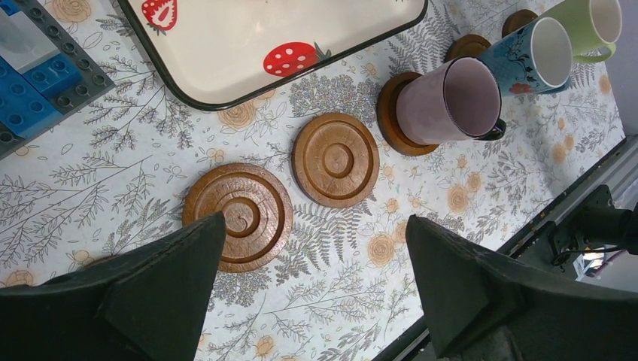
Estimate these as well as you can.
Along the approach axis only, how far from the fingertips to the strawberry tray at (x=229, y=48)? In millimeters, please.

237 millimeters

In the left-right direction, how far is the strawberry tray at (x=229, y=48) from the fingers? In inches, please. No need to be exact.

4 inches to the left

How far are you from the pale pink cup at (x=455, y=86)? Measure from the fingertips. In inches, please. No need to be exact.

12 inches

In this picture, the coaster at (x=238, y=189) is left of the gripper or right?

left

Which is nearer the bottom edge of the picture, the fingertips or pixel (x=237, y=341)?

pixel (x=237, y=341)

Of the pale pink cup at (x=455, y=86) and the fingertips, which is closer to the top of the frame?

the pale pink cup at (x=455, y=86)

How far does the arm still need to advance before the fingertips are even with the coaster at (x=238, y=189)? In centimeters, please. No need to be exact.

12 centimeters

